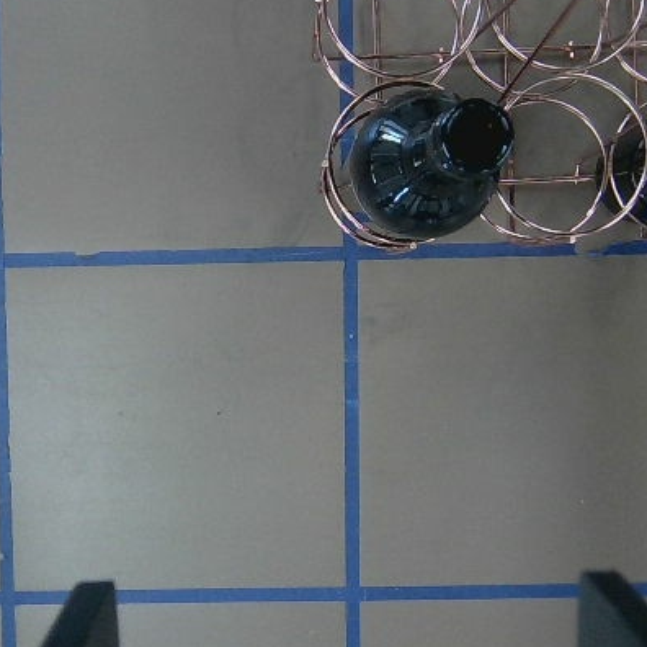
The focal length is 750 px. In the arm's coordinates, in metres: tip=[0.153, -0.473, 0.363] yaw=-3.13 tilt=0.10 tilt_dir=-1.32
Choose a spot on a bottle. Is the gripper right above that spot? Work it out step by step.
Bottle: at (430, 152)
Where the gripper would land: (319, 402)
Gap right in the image ≈ 0.039 m
Gap up in the image ≈ 0.119 m
Image right, in the arm's axes = (cos(yaw), sin(yaw)) = (cos(-3.13), sin(-3.13)) = (-1.000, -0.012)
Image up, in the arm's axes = (-sin(yaw), cos(yaw)) = (0.012, -1.000)
Move = gap right × image right + gap up × image up = 0.039 × (-1.000, -0.012) + 0.119 × (0.012, -1.000) = (-0.038, -0.119) m
New position = tip + move = (0.153, -0.473) + (-0.038, -0.119) = (0.115, -0.592) m
Length of the move = √((-0.038)² + (-0.119)²) = 0.125 m
Lined up (within 0.02 m)? 0.125 ≥ 0.02, so no
